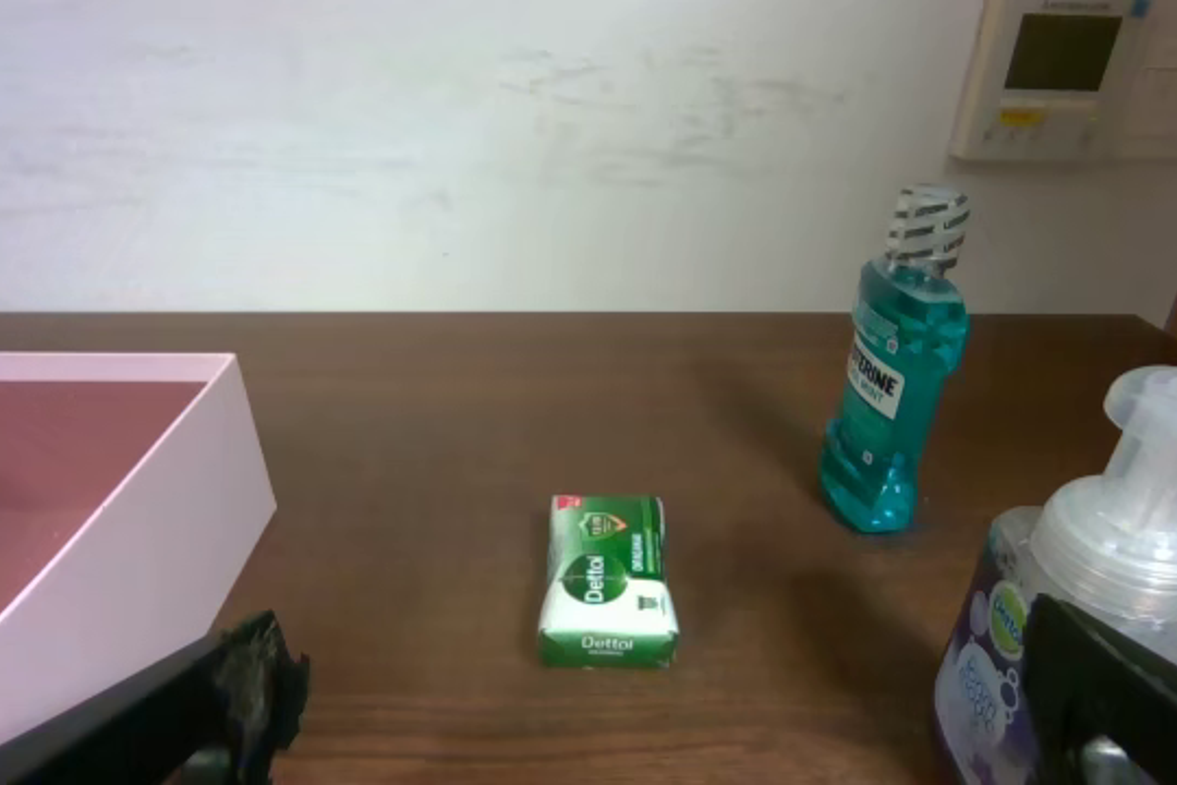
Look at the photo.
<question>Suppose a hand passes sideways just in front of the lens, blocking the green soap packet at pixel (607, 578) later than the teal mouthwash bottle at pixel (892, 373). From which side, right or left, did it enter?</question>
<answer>right</answer>
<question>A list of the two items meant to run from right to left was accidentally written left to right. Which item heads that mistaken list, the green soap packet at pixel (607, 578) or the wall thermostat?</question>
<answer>the green soap packet</answer>
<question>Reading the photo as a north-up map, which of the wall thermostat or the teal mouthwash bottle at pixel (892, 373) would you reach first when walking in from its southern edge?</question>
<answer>the teal mouthwash bottle</answer>
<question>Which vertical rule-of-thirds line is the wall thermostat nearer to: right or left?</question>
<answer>right</answer>
